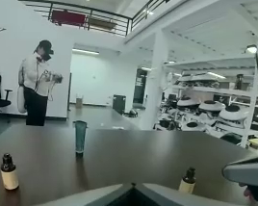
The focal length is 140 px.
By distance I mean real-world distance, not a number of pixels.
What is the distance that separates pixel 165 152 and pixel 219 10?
7.643 ft

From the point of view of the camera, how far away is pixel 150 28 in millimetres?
3307

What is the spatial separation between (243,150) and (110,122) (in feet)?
11.090

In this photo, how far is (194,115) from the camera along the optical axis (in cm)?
191.9

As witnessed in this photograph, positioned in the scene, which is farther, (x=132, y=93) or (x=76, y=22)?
(x=132, y=93)

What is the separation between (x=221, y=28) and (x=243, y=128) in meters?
2.430

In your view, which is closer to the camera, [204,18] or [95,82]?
[204,18]

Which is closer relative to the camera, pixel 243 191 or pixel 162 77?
pixel 243 191

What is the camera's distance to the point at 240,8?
66.50 inches

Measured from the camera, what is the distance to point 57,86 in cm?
326.9

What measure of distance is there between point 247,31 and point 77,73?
5.466 meters

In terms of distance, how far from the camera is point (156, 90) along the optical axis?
2964 mm

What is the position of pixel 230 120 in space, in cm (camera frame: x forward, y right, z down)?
(145.0, 116.0, 18.9)

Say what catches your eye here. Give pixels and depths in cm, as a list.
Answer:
- small black-capped bottle (189, 181): 27.3 cm
- tall dark bottle (78, 137): 41.5 cm
- small amber bottle (10, 173): 21.5 cm

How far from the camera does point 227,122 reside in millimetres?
1465

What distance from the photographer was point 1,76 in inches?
104.40

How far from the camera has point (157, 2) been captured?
12.517 feet

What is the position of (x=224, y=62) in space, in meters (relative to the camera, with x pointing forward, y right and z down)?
(1.722, 1.262, -0.568)
